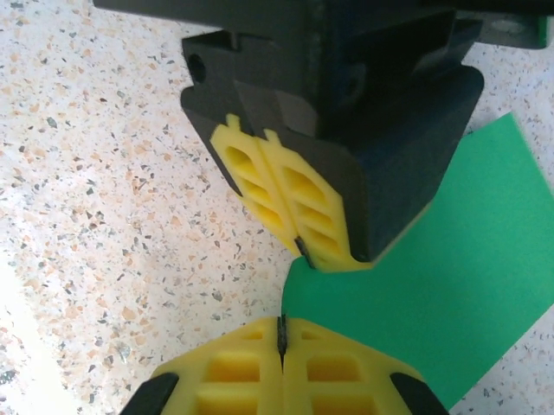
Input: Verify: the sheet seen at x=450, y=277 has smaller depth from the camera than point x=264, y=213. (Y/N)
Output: N
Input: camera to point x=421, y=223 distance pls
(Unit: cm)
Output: 15.9 cm
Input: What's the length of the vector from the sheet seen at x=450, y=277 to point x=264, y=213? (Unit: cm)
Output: 10.5 cm
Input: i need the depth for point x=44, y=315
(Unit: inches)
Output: 4.6 in
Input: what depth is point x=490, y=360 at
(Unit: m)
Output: 0.162 m
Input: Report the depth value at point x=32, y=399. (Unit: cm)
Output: 11.3 cm
